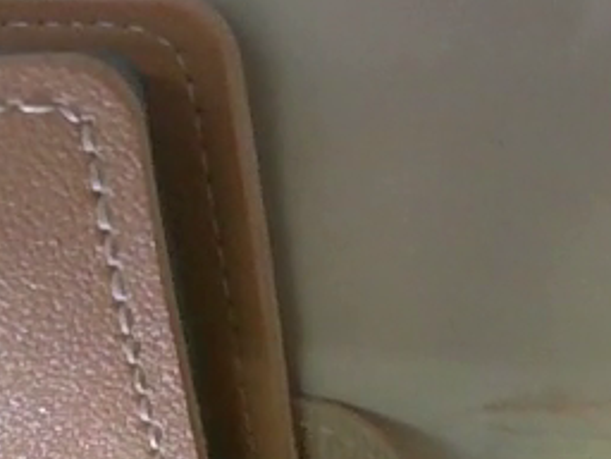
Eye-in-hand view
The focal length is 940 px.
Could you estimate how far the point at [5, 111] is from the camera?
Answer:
0.068 metres.
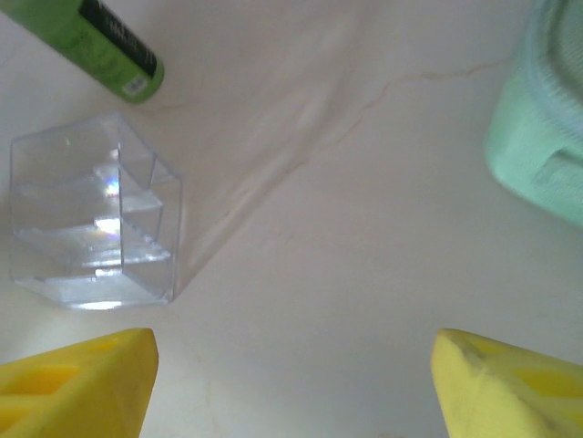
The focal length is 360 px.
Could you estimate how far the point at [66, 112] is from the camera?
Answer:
0.344 metres.
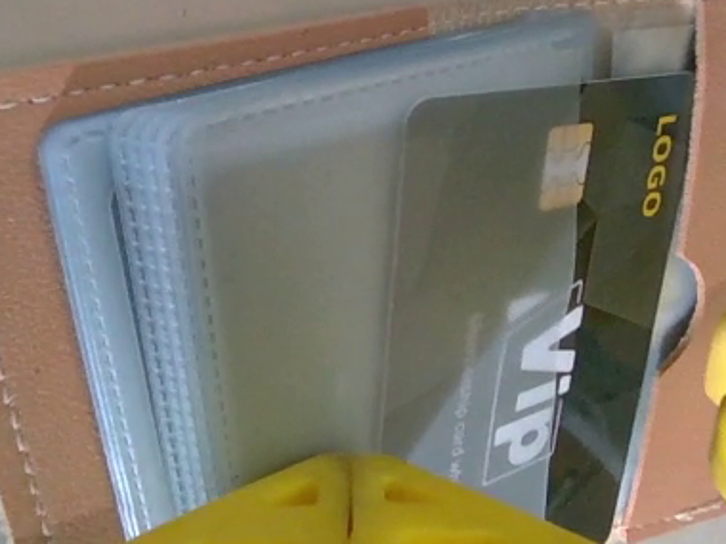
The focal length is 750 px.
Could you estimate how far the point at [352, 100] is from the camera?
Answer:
0.075 metres.
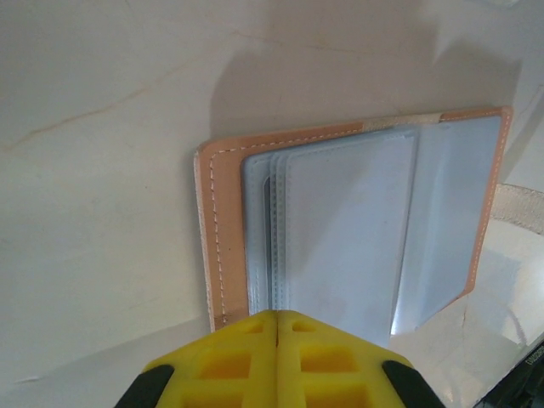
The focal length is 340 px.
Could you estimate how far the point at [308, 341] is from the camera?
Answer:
0.072 metres.
